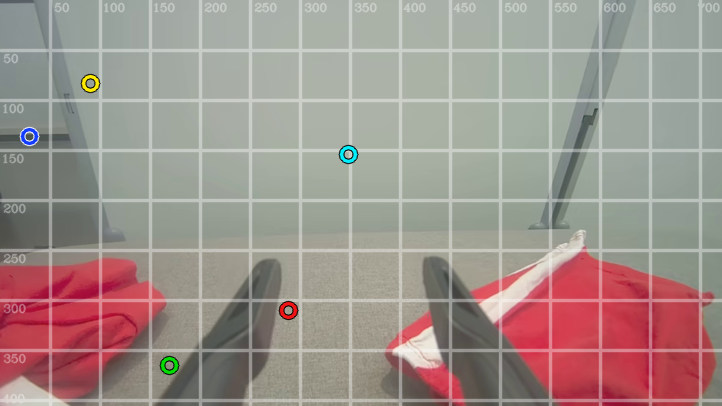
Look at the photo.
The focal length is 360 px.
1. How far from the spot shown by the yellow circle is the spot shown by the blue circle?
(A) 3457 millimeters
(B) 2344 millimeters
B
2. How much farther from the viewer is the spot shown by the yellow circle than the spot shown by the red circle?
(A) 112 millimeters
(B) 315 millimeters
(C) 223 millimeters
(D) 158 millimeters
B
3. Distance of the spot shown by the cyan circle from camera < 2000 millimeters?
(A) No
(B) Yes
B
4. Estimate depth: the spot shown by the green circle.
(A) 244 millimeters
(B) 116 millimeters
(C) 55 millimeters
A
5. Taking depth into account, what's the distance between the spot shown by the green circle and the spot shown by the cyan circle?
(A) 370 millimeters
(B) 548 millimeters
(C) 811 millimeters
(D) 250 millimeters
B
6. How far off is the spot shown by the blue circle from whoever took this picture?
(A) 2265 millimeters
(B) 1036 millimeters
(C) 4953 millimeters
A
